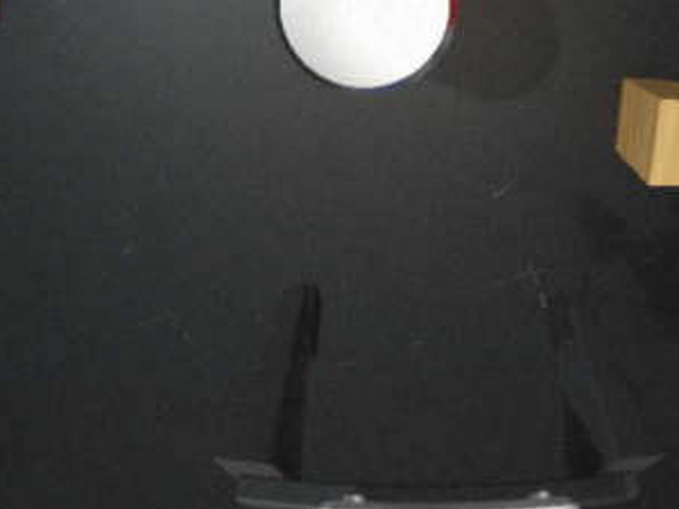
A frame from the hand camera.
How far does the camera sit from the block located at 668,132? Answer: approximately 22.1 cm
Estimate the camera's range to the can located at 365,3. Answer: approximately 17.8 cm
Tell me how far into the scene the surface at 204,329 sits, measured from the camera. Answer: approximately 42.8 cm
